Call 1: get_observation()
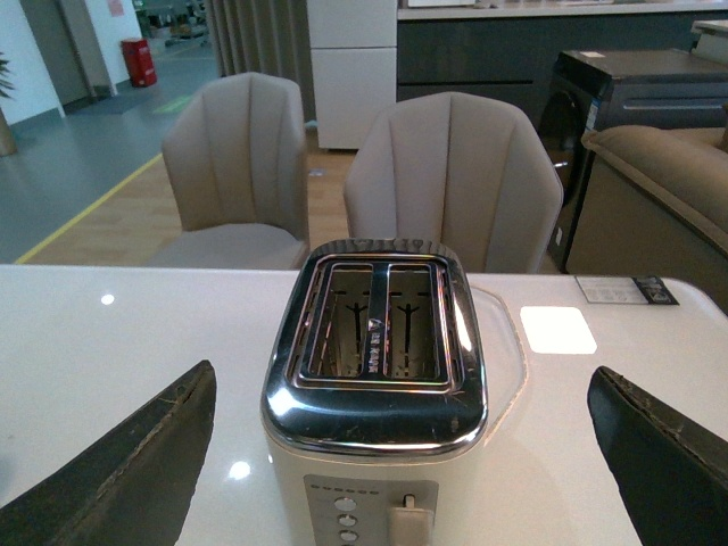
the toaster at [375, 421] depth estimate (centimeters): 28
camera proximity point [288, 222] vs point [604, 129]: point [288, 222]
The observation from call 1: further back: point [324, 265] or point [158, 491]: point [324, 265]
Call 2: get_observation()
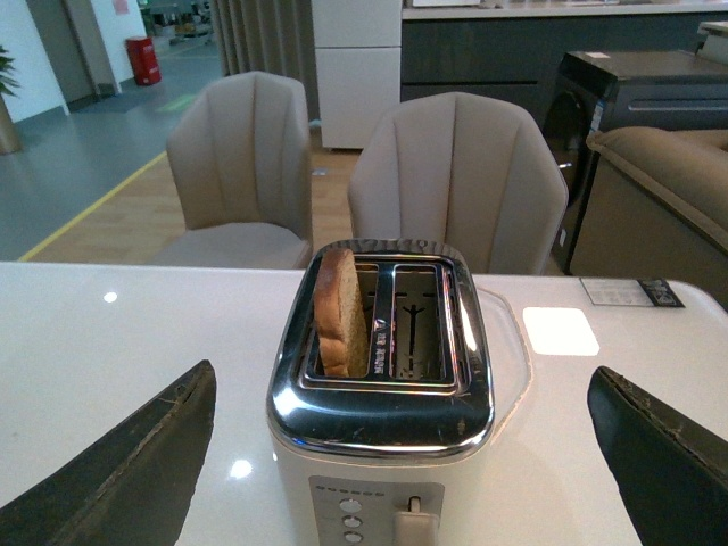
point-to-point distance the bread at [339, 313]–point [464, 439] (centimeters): 12
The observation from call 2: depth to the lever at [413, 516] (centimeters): 28
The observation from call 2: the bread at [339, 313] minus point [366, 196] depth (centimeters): -73
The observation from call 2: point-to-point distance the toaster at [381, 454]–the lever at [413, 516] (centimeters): 5
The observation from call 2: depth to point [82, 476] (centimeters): 7
